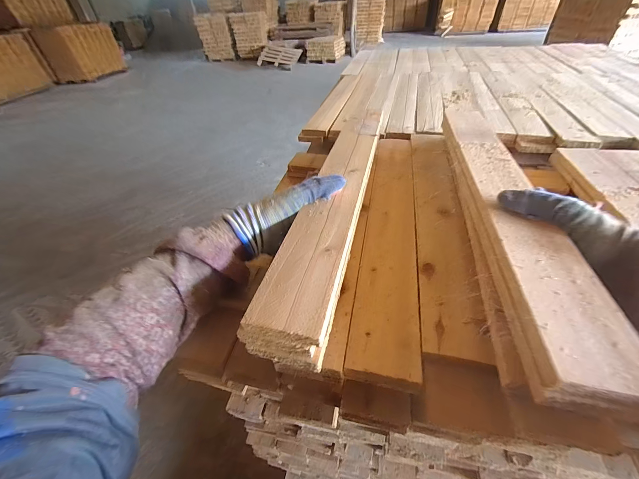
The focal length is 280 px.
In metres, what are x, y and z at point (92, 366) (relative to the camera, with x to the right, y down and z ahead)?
(-0.181, 0.101, 0.221)

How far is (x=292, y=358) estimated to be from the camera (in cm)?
21.4

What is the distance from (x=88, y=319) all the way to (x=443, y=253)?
1.146 ft

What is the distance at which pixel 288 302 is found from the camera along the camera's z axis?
0.712 ft

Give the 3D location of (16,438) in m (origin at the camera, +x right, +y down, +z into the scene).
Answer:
(-0.187, 0.123, 0.171)

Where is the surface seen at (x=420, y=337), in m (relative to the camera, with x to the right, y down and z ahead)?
(0.089, 0.087, 0.246)

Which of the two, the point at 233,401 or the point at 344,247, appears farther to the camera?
the point at 233,401

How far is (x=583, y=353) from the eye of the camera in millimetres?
173

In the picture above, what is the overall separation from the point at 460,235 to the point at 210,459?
2.034 m

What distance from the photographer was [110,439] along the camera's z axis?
0.203 meters

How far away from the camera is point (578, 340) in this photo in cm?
18.0

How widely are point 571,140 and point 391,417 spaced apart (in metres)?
0.607

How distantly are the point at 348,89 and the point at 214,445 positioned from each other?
6.723ft

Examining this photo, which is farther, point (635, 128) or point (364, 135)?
point (635, 128)

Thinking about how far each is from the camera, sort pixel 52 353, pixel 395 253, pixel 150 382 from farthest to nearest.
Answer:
pixel 395 253 → pixel 150 382 → pixel 52 353

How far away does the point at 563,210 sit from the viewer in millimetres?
258

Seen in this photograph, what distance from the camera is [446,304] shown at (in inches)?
10.62

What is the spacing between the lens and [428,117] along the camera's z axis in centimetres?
66.2

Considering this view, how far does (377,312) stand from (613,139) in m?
0.618

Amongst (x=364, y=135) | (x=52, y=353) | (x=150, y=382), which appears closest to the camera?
(x=52, y=353)

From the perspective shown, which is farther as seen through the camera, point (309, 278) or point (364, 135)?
point (364, 135)

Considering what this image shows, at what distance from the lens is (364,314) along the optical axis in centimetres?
26.8
